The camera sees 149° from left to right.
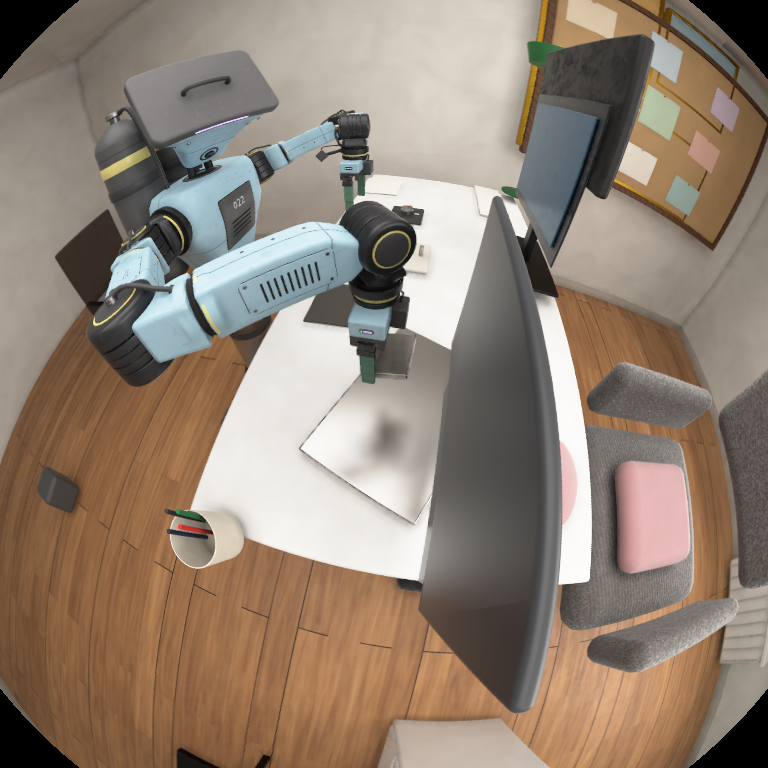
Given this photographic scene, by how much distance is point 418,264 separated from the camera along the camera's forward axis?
0.885m

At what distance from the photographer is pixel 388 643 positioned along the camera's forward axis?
868mm

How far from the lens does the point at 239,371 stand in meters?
1.555

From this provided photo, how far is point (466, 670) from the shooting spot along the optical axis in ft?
2.570

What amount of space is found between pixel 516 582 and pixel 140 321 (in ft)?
1.110

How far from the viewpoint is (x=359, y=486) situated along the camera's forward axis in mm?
522

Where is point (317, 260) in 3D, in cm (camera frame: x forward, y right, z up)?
(26.0, -6.3, 11.8)

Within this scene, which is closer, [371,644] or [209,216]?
[209,216]

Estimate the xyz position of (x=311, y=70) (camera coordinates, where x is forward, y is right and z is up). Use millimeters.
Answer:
(1097, -473, 2044)

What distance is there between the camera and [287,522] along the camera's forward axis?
488 millimetres

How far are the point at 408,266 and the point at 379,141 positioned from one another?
4.769 ft

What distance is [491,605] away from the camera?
108 millimetres

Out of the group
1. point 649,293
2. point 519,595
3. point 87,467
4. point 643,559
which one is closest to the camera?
point 519,595

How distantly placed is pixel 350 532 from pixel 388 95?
7.346ft

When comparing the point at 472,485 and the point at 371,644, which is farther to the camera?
the point at 371,644

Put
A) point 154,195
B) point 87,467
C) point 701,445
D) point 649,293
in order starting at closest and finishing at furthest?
point 154,195, point 87,467, point 701,445, point 649,293

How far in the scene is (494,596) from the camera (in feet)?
0.358

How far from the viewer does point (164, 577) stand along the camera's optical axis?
35.92 inches

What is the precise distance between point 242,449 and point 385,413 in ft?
1.025

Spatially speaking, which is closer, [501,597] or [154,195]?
[501,597]

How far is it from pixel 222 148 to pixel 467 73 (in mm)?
1715

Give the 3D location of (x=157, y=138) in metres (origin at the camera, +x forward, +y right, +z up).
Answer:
(0.256, -0.369, 0.400)

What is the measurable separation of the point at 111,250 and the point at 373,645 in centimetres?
256.0
